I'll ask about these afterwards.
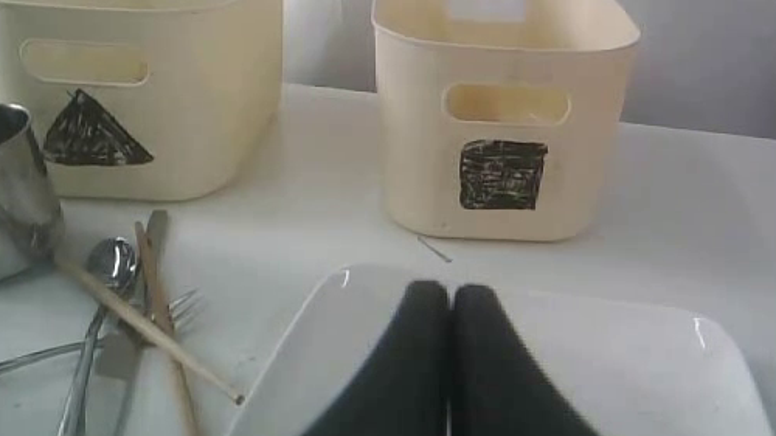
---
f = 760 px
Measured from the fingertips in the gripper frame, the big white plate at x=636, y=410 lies 4 inches right, 8 inches down and 9 inches forward.
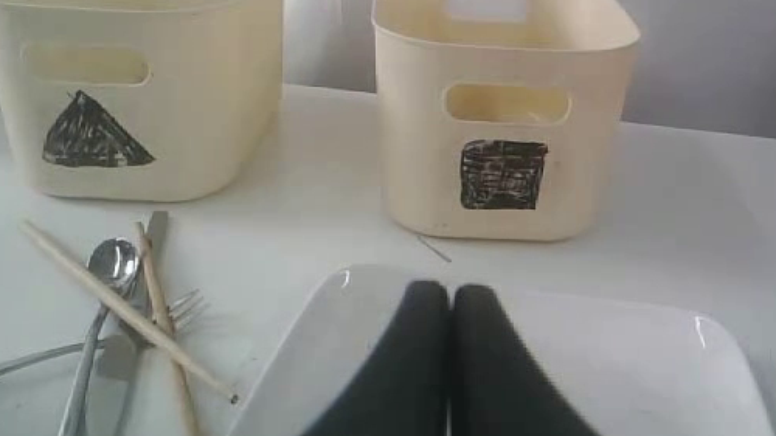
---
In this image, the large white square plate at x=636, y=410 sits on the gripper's right.
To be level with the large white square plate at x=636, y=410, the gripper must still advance 9 inches.
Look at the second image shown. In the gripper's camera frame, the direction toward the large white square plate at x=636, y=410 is down.
